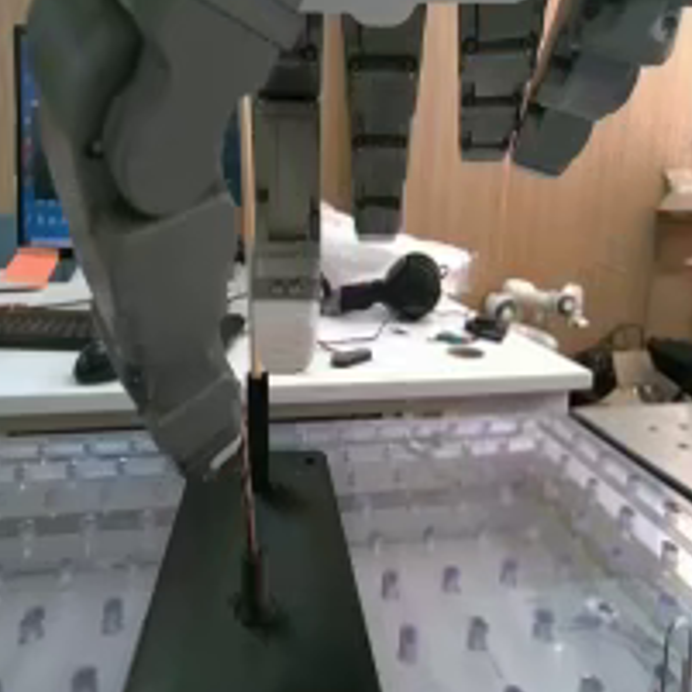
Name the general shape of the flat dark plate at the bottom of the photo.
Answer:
Rectangular
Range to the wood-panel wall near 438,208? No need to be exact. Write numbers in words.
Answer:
two hundred fifty-three centimetres
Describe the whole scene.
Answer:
A grey robotic hand with several fingers reaches down over a dark plate with upright posts, set above a clear, textured plastic surface. Behind it is a white desk holding a keyboard, a mouse and other items, with part of a monitor at the left. A wood-toned wall fills the background.
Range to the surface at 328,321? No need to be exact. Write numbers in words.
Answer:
eighty-nine centimetres
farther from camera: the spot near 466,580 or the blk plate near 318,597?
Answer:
the spot near 466,580
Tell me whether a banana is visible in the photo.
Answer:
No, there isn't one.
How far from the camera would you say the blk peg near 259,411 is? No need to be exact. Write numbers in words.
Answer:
twenty-two centimetres
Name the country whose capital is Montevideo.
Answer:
Uruguay
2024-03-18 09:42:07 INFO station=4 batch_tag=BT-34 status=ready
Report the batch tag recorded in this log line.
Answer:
The batch tag is BT-34.
